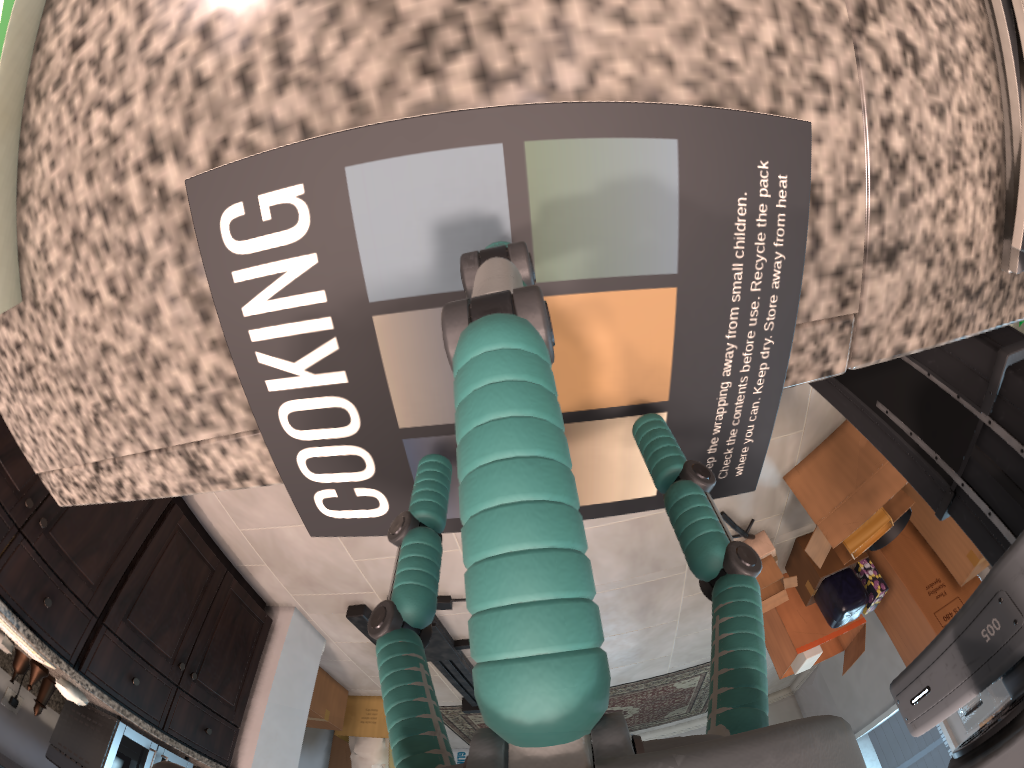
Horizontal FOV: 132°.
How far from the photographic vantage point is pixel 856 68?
12.7 cm

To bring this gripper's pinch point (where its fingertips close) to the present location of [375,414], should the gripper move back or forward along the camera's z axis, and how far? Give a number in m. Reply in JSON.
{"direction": "forward", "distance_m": 0.021}

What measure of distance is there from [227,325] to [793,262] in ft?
0.847

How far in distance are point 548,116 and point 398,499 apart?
0.630 ft

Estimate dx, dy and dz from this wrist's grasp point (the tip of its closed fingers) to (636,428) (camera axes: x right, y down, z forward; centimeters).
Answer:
(4.6, 1.1, 1.2)

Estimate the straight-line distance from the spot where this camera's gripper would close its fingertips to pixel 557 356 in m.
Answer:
0.026

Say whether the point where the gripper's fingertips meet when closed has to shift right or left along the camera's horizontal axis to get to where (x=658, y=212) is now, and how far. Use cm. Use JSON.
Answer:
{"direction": "right", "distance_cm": 5.0}

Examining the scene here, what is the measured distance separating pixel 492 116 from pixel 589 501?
0.189m

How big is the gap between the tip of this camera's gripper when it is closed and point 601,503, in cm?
8.8

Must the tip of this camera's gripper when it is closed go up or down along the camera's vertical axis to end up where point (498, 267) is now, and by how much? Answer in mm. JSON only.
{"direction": "up", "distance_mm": 35}

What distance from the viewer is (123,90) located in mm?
116

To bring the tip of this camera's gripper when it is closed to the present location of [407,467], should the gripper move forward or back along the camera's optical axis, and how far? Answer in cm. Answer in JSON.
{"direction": "forward", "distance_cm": 3.7}

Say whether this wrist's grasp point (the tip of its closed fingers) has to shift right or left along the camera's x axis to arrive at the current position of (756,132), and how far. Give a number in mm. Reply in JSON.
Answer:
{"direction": "right", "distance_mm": 92}

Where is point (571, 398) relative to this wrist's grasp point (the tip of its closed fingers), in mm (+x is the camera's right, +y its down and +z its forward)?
(19, -2, 22)

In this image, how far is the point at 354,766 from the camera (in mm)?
1949

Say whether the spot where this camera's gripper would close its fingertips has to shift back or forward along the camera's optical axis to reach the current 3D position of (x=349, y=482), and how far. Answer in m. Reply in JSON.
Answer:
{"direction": "forward", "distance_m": 0.041}

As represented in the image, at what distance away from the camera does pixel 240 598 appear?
1.505m

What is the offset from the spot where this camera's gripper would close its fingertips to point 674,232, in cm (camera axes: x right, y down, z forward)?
(5.7, -6.9, -1.3)

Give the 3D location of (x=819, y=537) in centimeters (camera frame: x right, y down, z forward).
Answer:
(112.6, 56.2, 128.9)

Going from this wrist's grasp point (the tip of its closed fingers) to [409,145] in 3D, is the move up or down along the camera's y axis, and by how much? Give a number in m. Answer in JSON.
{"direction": "up", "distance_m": 0.095}
